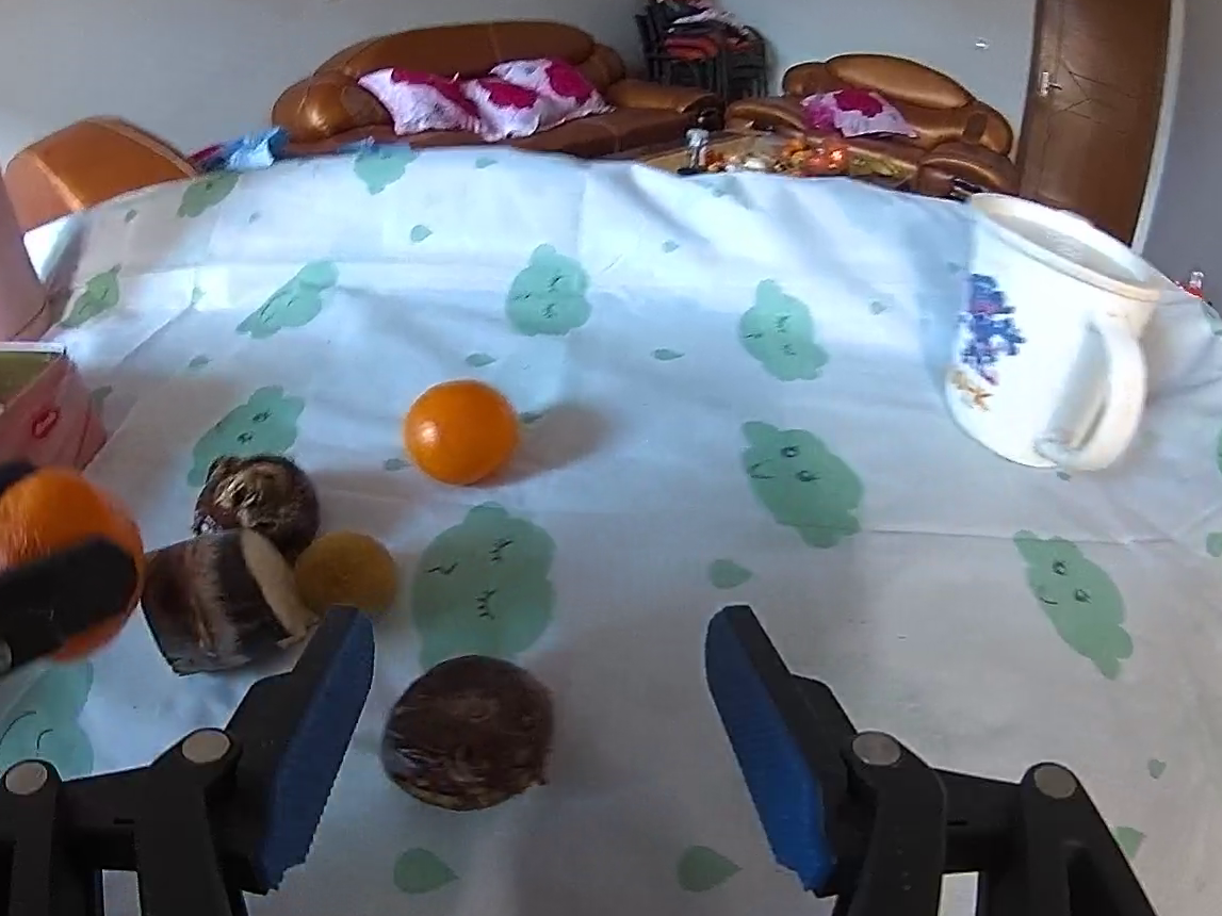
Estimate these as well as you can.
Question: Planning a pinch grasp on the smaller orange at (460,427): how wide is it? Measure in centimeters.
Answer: roughly 3.9 centimeters

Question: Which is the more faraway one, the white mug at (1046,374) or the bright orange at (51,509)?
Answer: the white mug

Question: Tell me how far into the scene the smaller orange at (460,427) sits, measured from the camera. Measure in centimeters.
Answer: roughly 21.7 centimeters

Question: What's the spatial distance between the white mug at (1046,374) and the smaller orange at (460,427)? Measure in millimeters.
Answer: roughly 229 millimeters

